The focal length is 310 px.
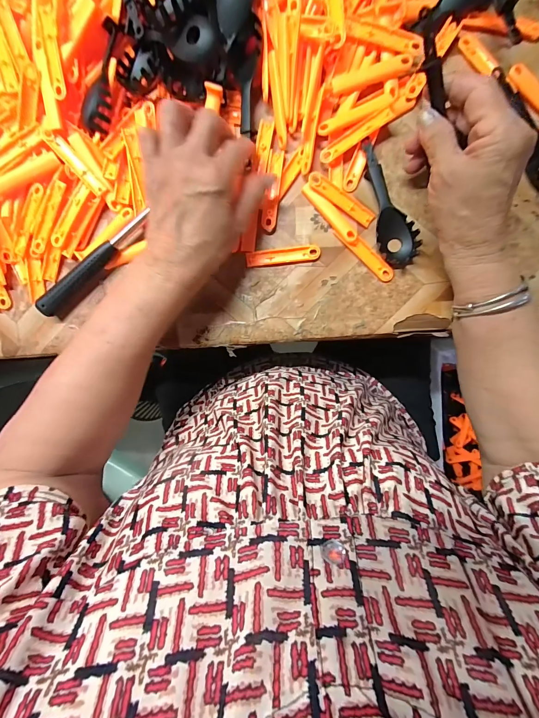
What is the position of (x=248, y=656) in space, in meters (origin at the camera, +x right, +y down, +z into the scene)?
(-0.009, 0.131, 0.136)

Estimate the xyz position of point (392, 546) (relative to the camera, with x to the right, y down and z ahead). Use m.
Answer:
(0.071, 0.109, 0.179)

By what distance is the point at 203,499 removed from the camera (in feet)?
0.678

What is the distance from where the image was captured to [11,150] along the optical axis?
302mm

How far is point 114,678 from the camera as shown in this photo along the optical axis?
134 mm

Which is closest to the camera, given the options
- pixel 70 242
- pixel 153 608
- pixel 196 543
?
pixel 153 608

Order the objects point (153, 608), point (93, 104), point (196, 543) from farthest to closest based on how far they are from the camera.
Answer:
point (93, 104), point (196, 543), point (153, 608)

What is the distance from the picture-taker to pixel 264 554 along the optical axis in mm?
174

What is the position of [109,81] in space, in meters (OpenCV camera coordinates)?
(-0.152, -0.264, 0.292)

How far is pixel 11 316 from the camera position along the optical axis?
0.343 metres

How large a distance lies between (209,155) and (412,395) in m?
0.460

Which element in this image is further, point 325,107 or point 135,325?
point 325,107

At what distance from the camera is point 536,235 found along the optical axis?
0.308 meters

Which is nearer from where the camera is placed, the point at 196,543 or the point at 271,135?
the point at 196,543

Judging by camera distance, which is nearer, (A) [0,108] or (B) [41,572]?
(B) [41,572]

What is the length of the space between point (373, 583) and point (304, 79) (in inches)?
16.09

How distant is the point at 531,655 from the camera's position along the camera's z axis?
144 millimetres

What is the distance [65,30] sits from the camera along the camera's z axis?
0.278 meters

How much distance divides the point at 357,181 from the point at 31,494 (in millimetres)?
390

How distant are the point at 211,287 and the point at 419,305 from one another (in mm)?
219

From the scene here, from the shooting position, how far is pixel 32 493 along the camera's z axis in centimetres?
22.2

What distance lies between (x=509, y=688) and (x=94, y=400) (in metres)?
0.297

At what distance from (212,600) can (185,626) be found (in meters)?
0.016
